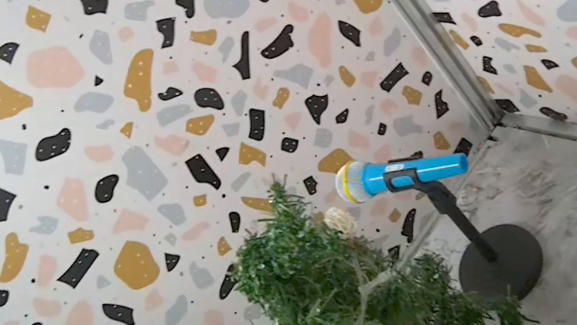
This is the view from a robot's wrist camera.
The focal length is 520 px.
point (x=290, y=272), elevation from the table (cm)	35.2
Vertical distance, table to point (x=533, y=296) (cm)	0.0
